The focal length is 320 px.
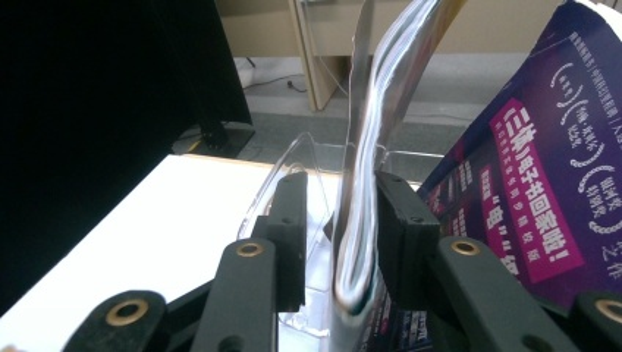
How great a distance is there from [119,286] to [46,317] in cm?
8.9

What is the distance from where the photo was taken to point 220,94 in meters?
1.477

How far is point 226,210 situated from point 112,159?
3.601ft

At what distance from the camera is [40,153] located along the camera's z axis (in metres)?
1.069

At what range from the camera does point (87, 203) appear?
1235 mm

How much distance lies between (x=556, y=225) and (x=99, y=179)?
147.6cm

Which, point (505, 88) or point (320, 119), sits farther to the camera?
point (320, 119)

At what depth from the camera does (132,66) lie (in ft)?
4.299

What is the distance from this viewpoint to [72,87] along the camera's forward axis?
3.694ft

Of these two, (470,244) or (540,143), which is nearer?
(470,244)

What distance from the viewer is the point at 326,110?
1.797 meters

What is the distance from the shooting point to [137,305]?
0.192 ft

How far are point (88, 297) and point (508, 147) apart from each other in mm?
477

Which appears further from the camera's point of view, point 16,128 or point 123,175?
point 123,175

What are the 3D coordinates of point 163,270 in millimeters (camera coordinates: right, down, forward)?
(-187, 119, 403)

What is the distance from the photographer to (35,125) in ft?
3.433

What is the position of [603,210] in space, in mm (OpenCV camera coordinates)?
(105, 12, 113)
